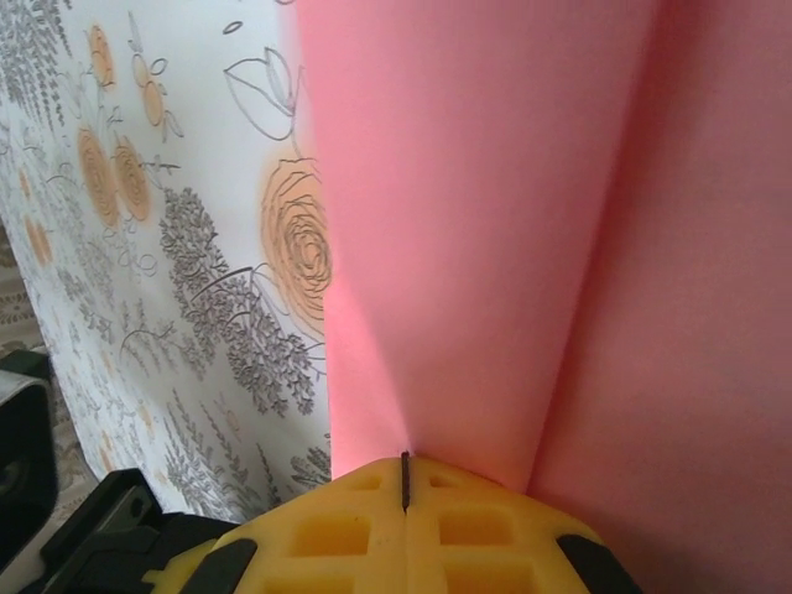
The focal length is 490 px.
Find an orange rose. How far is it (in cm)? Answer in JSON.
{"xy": [130, 176], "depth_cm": 16.8}
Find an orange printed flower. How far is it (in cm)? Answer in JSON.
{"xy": [292, 210], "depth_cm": 10.3}
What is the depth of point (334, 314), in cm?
9.6
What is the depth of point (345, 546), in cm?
7.0
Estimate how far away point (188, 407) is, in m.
0.198
